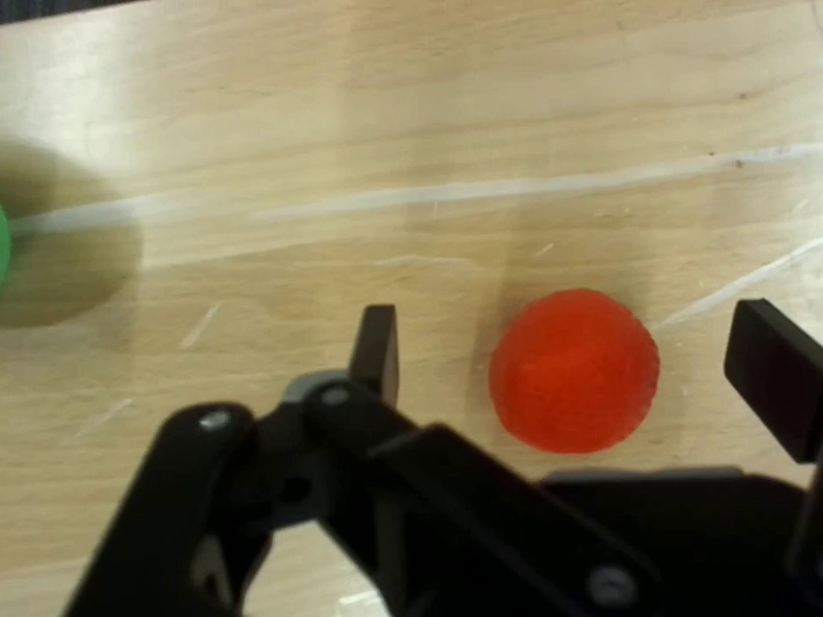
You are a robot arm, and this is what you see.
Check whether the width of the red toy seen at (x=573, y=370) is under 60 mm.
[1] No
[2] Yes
2
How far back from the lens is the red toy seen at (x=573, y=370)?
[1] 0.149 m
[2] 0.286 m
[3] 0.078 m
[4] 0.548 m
1
